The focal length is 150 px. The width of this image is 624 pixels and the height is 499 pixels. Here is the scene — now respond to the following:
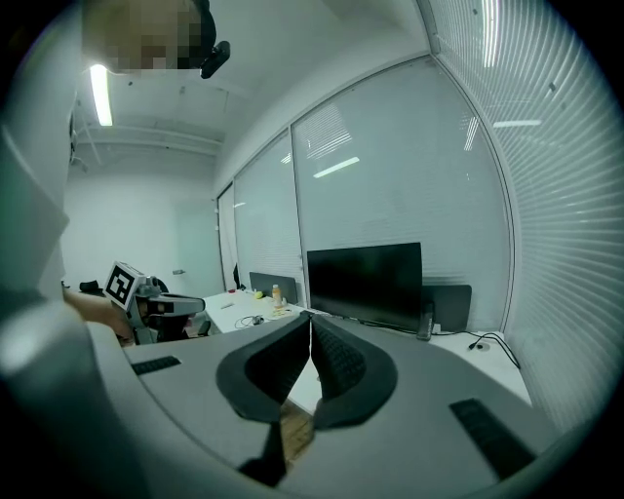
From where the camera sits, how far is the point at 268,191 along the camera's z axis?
1353 millimetres

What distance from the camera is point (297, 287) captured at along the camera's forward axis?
3.804 feet

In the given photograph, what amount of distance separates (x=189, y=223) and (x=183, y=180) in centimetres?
87.5

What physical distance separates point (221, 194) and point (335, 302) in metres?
2.698

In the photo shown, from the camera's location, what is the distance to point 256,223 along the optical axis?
1.509m

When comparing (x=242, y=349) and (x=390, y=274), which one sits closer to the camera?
(x=242, y=349)

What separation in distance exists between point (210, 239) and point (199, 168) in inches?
59.47

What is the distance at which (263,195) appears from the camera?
1.413m

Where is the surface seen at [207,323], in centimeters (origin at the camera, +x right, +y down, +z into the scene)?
(-95.9, 69.1, 108.1)

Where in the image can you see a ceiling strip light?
(100, 95)

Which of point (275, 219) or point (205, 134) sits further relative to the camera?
point (205, 134)

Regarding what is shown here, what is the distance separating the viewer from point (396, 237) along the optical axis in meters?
0.689

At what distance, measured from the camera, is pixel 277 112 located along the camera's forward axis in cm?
125.8

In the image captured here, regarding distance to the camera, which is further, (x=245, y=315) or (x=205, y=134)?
(x=205, y=134)

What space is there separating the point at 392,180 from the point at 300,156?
754mm

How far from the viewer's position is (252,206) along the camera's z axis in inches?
61.77

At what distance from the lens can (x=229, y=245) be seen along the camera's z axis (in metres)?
2.169

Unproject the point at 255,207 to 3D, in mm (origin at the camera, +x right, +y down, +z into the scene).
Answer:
(-620, -437, 1516)
